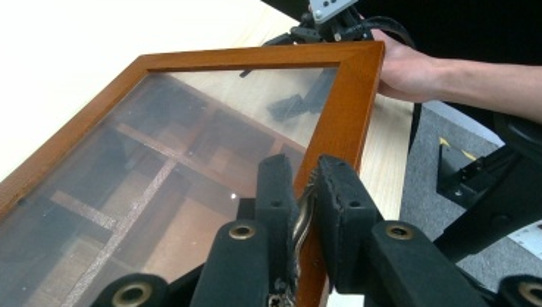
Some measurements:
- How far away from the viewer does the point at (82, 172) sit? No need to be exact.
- The z-distance from the camera to the point at (82, 172) is 21 cm.
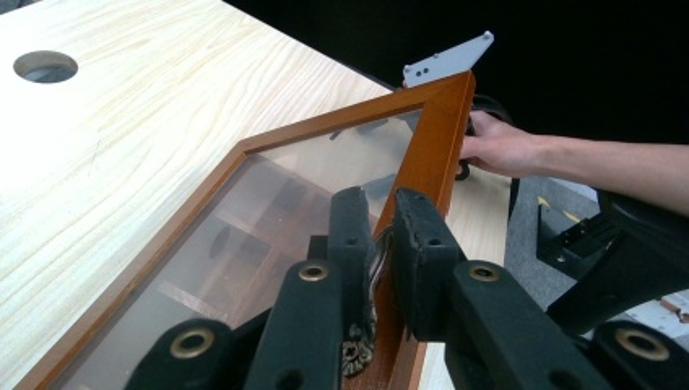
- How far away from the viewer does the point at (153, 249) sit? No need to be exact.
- The z-distance from the camera to the point at (153, 249) is 25 cm.
